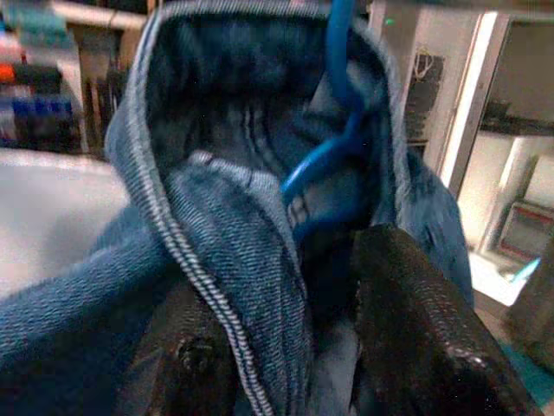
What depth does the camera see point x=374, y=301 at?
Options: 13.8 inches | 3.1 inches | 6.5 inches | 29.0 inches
3.1 inches
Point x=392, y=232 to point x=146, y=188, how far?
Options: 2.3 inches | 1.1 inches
2.3 inches
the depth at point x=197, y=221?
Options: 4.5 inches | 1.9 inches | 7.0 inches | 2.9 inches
2.9 inches
